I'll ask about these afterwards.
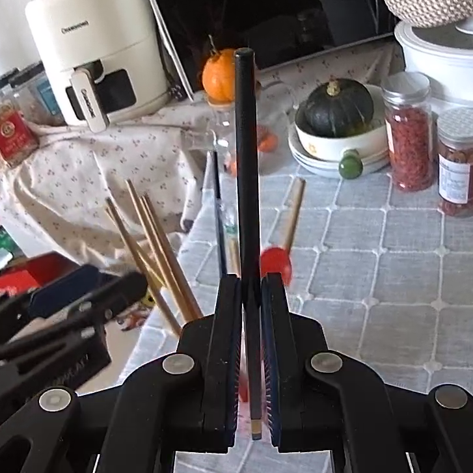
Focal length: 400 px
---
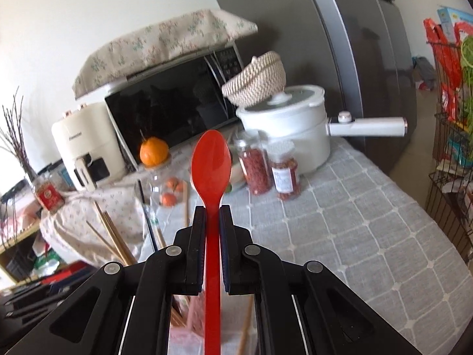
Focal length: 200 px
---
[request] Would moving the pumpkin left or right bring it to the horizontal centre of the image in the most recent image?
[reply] Right
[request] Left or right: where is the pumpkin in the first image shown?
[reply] Right
